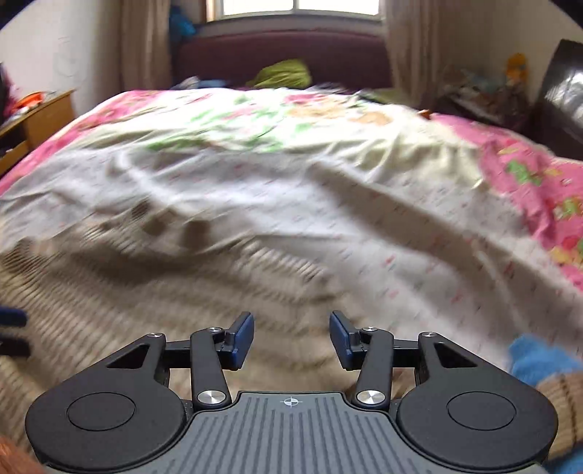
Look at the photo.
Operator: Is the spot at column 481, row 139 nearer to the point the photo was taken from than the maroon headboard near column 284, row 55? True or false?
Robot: true
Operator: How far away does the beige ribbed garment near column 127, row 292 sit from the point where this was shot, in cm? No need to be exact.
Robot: 24 cm from the camera.
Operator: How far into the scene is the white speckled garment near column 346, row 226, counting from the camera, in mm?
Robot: Close to 328 mm.
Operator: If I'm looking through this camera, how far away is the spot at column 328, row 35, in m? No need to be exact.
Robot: Somewhere near 1.42 m.
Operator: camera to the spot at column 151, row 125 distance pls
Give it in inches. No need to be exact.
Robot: 24 in from the camera.
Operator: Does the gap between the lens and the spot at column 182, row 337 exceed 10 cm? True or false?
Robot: true
